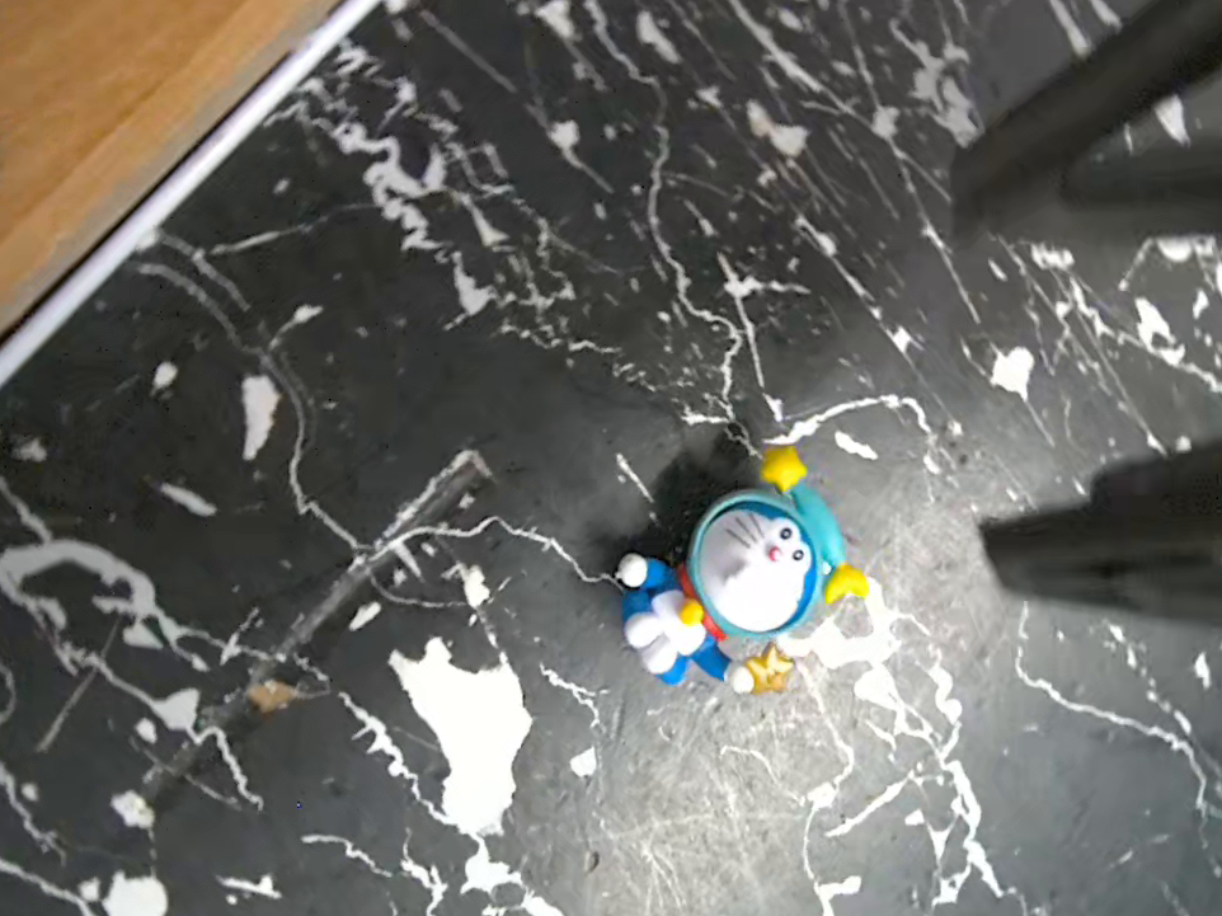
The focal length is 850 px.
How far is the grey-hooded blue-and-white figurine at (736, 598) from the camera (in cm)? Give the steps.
Actual span ≈ 4.8 cm
Edges: (646, 665), (837, 524)
Apparent span = √((837 - 646)² + (665 - 524)²) = 237 px
Distance = focal length · actual span / apparent span = 850 · 4.8 / 237 = 17.2 cm
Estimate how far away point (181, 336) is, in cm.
16.4
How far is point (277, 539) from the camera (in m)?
0.17
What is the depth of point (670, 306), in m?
0.18
